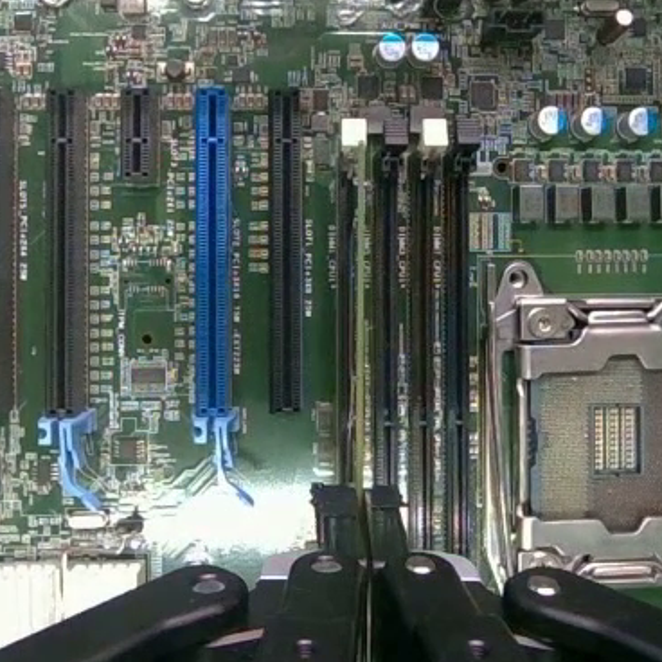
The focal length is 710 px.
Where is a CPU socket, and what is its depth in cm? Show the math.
Location: (616, 434)
Edges: (623, 582), (625, 296)
Size in pixels = √((625 − 623)² + (582 − 296)²) = 286 px
Actual size ≈ 8.2 cm
Depth = focal length × actual size / size in pixels = 710 × 8.2 / 286 = 20.4 cm
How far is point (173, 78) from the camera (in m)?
0.204
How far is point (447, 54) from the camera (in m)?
0.207
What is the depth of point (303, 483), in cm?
20.2
